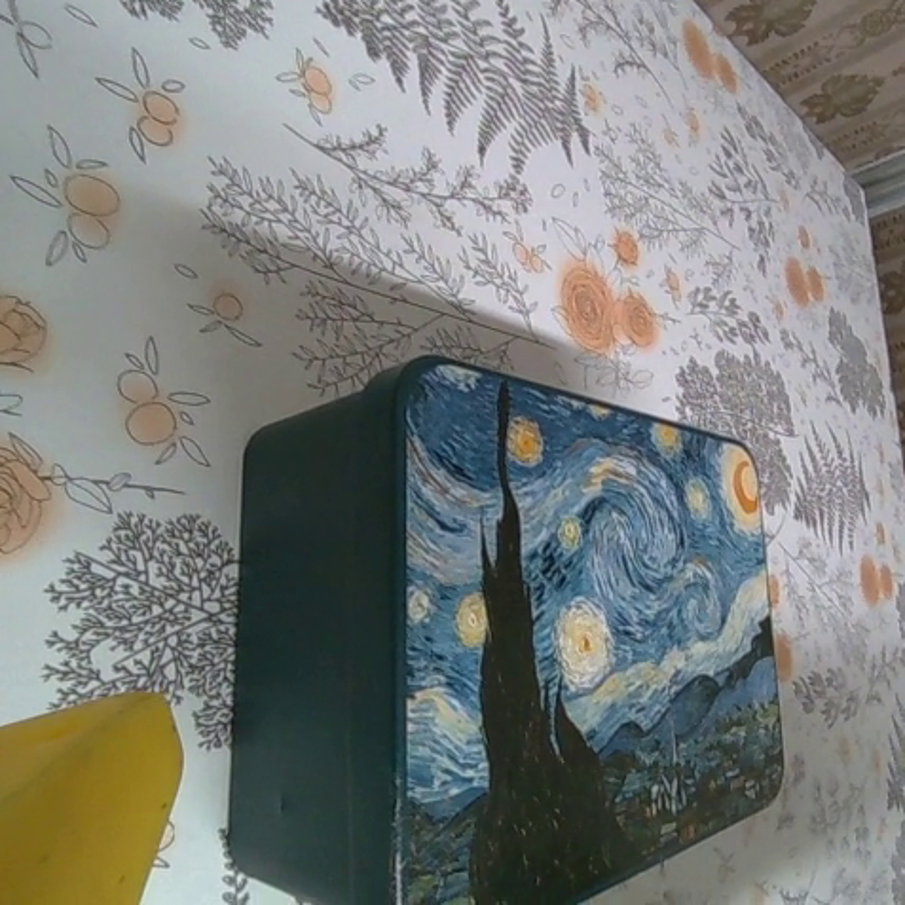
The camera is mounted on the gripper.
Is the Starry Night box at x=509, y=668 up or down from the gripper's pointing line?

down

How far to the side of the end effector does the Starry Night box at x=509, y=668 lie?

0.7 centimeters left

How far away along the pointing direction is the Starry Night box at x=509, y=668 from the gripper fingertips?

6.3 centimeters

